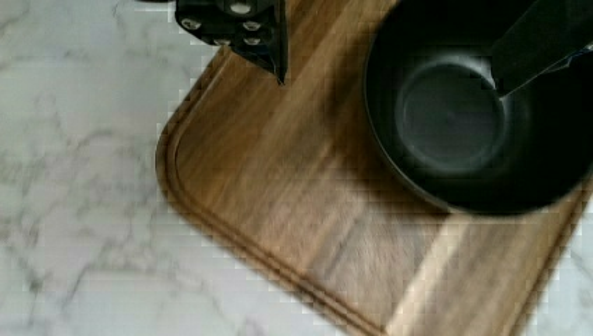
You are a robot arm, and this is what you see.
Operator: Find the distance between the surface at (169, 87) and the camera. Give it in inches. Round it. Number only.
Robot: 14
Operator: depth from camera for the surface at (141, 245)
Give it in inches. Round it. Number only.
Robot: 13
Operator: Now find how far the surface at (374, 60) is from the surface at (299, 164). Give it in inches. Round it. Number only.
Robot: 4
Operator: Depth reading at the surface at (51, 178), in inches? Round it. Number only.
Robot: 13
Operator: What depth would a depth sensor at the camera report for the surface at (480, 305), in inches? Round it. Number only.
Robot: 13
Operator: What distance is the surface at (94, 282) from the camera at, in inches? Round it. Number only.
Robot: 13
